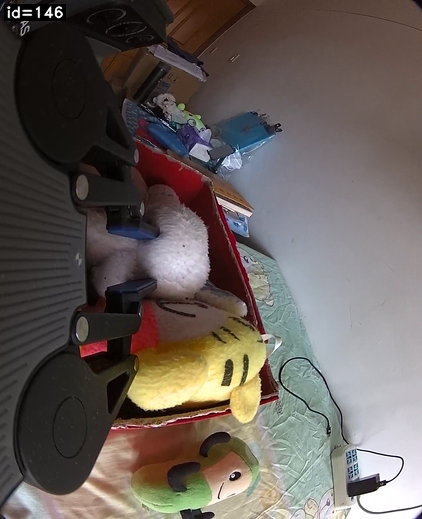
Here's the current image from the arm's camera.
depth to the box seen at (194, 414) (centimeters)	11.9
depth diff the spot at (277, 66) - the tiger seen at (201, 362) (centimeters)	80.4
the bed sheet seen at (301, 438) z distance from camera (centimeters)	33.9
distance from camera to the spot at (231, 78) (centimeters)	119.7
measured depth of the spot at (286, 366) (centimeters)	44.4
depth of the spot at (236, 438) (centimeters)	20.9
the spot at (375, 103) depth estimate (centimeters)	53.7
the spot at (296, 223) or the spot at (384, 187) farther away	spot at (296, 223)
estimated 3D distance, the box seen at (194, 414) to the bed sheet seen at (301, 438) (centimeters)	37.3
